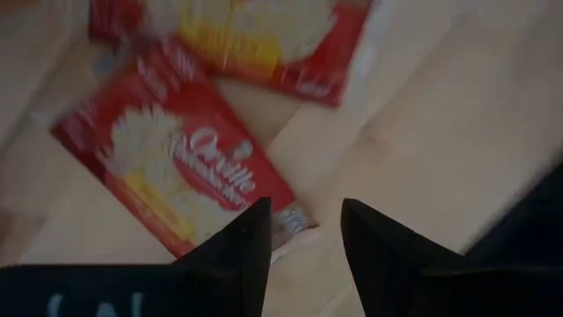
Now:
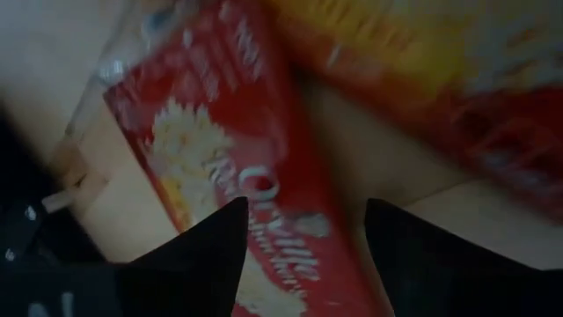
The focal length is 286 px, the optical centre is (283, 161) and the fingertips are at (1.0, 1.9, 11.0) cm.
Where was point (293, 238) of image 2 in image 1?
[234, 166]
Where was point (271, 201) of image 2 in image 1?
[214, 148]
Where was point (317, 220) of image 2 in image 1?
[244, 145]
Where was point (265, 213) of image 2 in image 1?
[213, 159]
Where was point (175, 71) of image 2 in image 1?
[131, 90]
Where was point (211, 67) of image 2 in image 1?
[160, 81]
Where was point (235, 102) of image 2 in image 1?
[180, 97]
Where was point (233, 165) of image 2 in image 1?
[185, 137]
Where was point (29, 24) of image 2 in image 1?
out of view
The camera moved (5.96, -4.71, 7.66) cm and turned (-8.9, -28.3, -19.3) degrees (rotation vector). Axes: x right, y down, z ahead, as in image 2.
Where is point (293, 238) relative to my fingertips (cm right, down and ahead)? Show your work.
Same point in image 1: (234, 166)
Lens distortion: small
With the camera's turn undone = (234, 166) rotated by (8.9, 28.3, 19.3) degrees = (386, 128)
Disparity in y = 128 - 238 = -110 px
Pixels from centre = 128 - 161 = -33 px
Depth = (focal length × move down - pixels from centre × move ahead) / disparity = (286 × (-4.71) - (-33) × 7.66) / (-110) = (-1347.06 - (-252.78)) / (-110) = -1094.28 / (-110) = 9.9 cm
Right of the camera = (x - centre x) × depth / focal length = (293 - 283) × 9.9 / 286 = 0.3 cm
Down from the camera = (y - centre y) × depth / focal length = (238 - 161) × 9.9 / 286 = 2.7 cm
From the fingertips = (right, down, depth) - fingertips = (0.3, 2.7, 9.9) - (1.0, 1.9, 11.0) = (-0.7, 0.8, -1.1) cm
Is that point where the fingertips would close? yes
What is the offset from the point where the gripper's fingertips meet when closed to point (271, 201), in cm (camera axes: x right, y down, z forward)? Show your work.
Same point in image 1: (214, 148)
Lens distortion: small
With the camera's turn undone = (214, 148) rotated by (8.9, 28.3, 19.3) degrees = (372, 104)
Disparity in x = 372 - 271 = 101 px
Pixels from centre = 372 - 283 = 89 px
Depth = (focal length × move right - pixels from centre × move ahead) / disparity = (286 × 5.96 - 89 × 7.66) / 101 = (1704.56 - 681.74) / 101 = 1022.82 / 101 = 10.1 cm
Right of the camera = (x - centre x) × depth / focal length = (271 - 283) × 10.1 / 286 = -0.4 cm
Down from the camera = (y - centre y) × depth / focal length = (201 - 161) × 10.1 / 286 = 1.4 cm
From the fingertips = (right, down, depth) - fingertips = (-0.4, 1.4, 10.1) - (1.0, 1.9, 11.0) = (-1.4, -0.5, -0.9) cm
Is that point where the fingertips would close? yes
